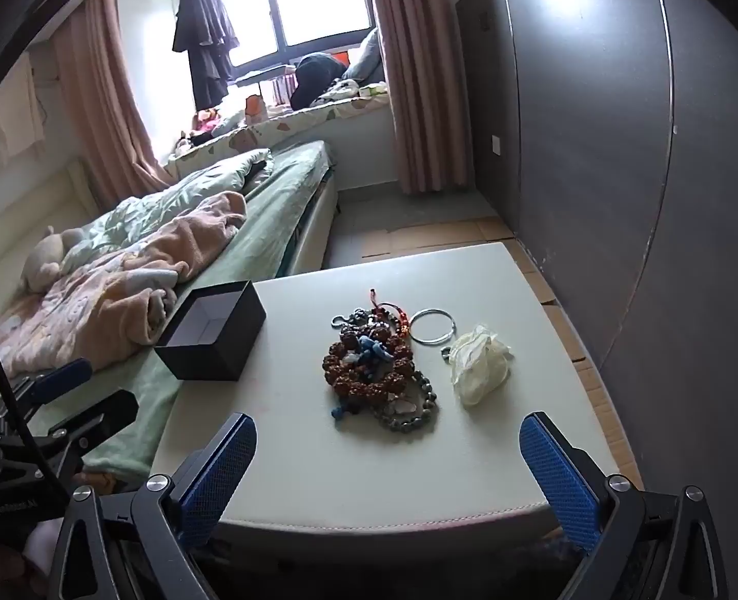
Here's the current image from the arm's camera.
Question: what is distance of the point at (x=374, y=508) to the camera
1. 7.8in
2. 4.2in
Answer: 1

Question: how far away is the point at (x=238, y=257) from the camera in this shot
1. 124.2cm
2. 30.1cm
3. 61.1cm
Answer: 3

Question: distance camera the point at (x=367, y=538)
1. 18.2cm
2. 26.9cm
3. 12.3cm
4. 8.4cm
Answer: 1

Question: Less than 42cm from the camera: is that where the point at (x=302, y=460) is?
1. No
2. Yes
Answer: 2

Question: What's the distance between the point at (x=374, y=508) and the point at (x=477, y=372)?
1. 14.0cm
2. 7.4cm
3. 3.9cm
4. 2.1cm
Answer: 1

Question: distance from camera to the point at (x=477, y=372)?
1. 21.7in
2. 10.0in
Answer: 2

